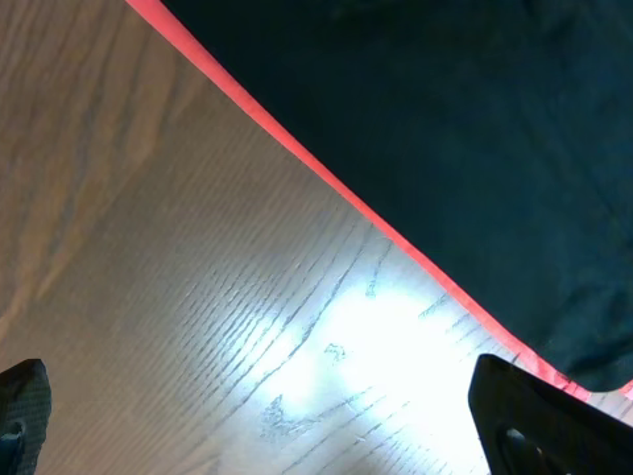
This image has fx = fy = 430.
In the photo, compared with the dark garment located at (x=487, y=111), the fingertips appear lower.
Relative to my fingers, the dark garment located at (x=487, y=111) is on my right.
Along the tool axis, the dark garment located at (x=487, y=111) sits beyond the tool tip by 0.199 meters.
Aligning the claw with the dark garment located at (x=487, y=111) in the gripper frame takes 0.141 meters right and 0.032 meters up.
